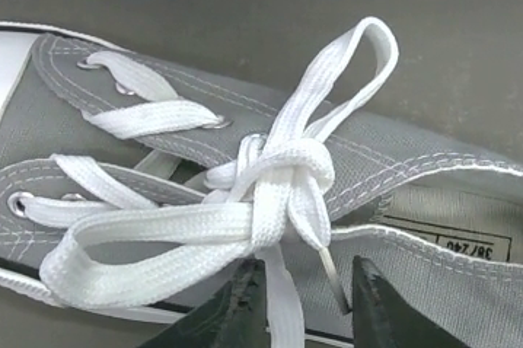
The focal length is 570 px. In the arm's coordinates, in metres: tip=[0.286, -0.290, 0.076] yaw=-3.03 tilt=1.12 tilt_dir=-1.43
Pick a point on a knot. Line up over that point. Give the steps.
Knot: pixel (283, 178)
Going straight down, the gripper lands at: (310, 280)
Error right in the picture ≈ -0.006 m
Error up in the picture ≈ 0.022 m
Picture right, in the arm's axes = (cos(yaw), sin(yaw)) = (cos(-3.03), sin(-3.03)) = (-0.994, -0.111)
Picture up, in the arm's axes = (-sin(yaw), cos(yaw)) = (0.111, -0.994)
Move = error right * picture right + error up * picture up = -0.006 * (-0.994, -0.111) + 0.022 * (0.111, -0.994) = (0.008, -0.021) m
New position = tip + move = (0.286, -0.290) + (0.008, -0.021) = (0.294, -0.311) m
Distance to move = sqrt(0.008^2 + (-0.021)^2) = 0.022 m
Lined up before the move (within 0.02 m)? 0.022 >= 0.02, so no
